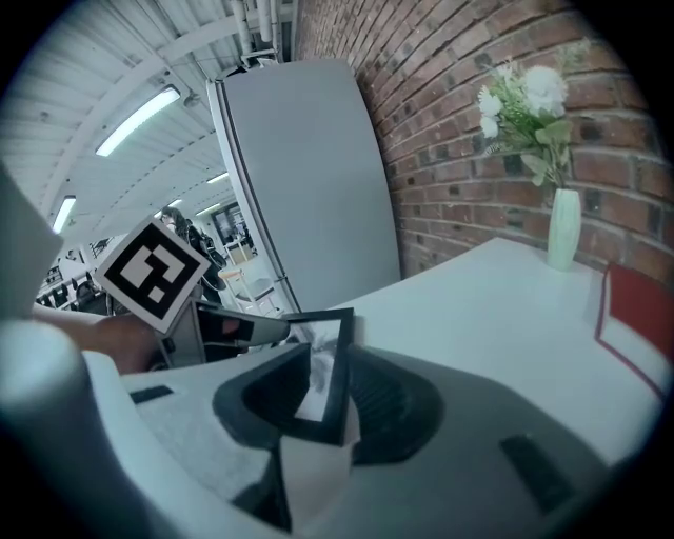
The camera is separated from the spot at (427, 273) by 25 cm.
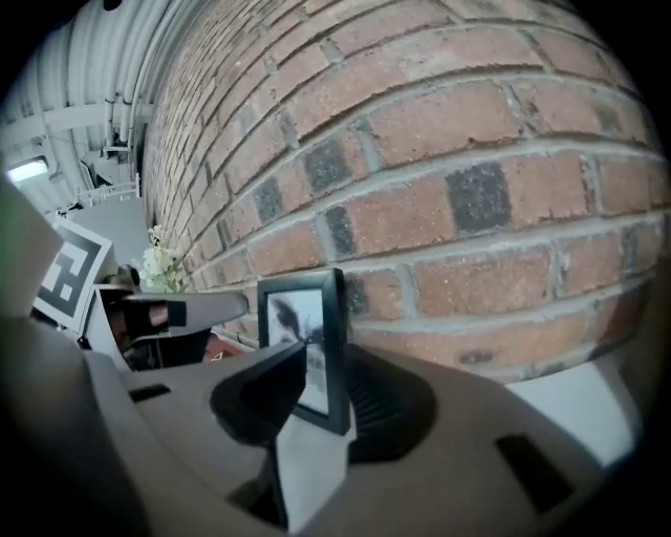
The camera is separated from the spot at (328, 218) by 13 cm.
